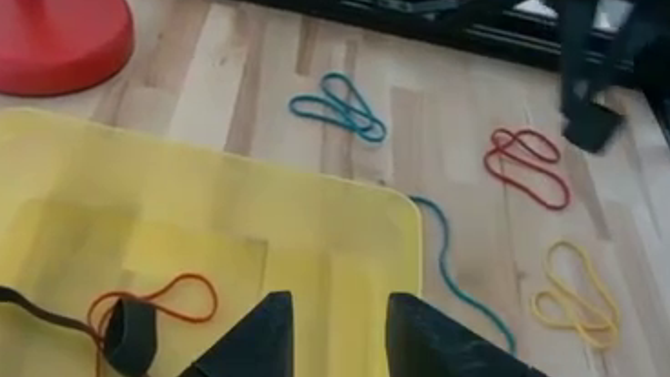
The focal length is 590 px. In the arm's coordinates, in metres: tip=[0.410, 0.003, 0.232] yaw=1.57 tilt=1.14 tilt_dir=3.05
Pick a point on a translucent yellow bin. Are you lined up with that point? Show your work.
Translucent yellow bin: at (79, 208)
Where the gripper would land if lowered straight down: below the picture
Gap right in the picture ≈ -0.108 m
Gap up in the picture ≈ 0.205 m
Picture right, in the arm's axes = (cos(yaw), sin(yaw)) = (cos(1.57), sin(1.57)) = (0.001, 1.000)
Picture up, in the arm's axes = (-sin(yaw), cos(yaw)) = (-1.000, 0.001)
Move = gap right × picture right + gap up × picture up = -0.108 × (0.001, 1.000) + 0.205 × (-1.000, 0.001) = (-0.205, -0.108) m
Target = tip + move = (0.410, 0.003) + (-0.205, -0.108) = (0.205, -0.105) m
Length of the move = √((-0.205)² + (-0.108)²) = 0.232 m
Lined up (within 0.02 m)? 0.232 ≥ 0.02, so no
